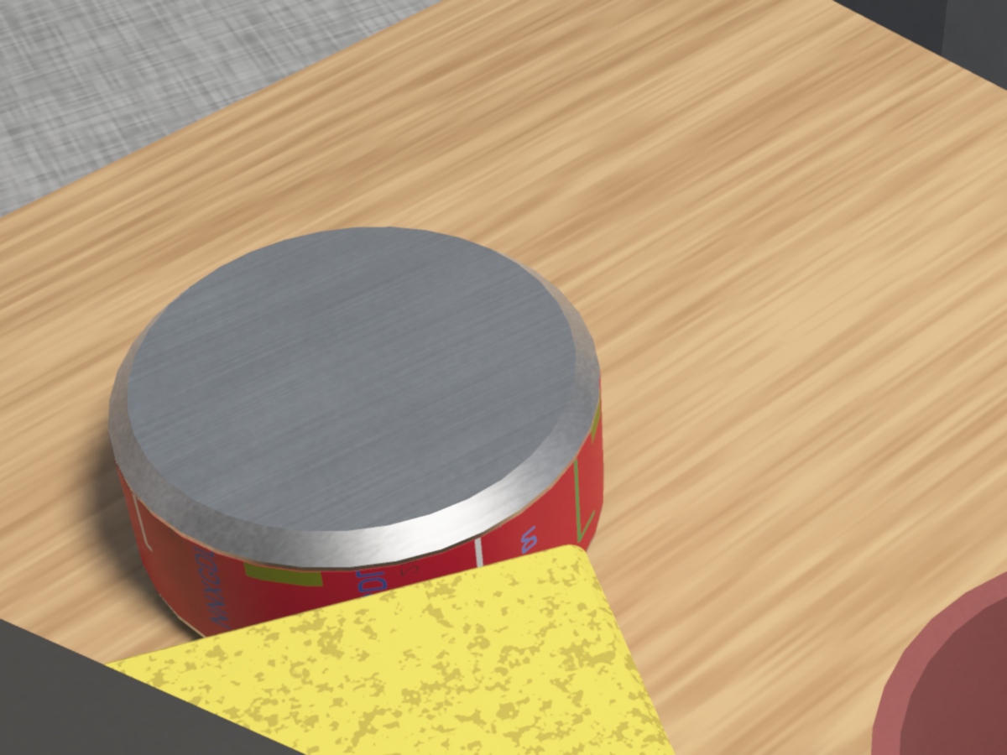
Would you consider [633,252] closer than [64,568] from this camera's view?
No

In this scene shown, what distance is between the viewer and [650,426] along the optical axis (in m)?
0.376

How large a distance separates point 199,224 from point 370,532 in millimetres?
138

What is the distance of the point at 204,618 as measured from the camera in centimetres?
33.4

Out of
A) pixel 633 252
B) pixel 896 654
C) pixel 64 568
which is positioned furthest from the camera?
pixel 633 252

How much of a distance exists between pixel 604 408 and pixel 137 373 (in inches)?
3.58

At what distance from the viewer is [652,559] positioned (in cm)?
35.1

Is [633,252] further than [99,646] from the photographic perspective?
Yes

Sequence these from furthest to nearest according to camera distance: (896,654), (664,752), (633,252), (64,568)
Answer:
1. (633,252)
2. (64,568)
3. (896,654)
4. (664,752)

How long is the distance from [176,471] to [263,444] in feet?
0.048

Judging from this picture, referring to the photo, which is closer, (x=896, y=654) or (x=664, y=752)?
(x=664, y=752)

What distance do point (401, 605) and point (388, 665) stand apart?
0.039ft

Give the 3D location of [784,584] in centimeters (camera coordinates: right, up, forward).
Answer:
(4.9, -3.6, 34.5)

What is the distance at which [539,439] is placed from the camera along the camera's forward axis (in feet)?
1.066

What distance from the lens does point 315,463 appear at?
1.062ft

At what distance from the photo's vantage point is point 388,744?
0.930 ft

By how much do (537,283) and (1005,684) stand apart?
0.140 metres

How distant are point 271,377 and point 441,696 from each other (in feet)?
0.246

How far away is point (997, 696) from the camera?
0.236 m

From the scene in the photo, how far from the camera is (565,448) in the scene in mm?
327

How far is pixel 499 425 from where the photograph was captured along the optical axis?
328mm

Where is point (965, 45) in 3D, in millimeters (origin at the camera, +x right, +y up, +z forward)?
(301, 216, 1295)

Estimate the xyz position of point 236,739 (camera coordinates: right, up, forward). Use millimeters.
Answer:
(-24, -32, 178)
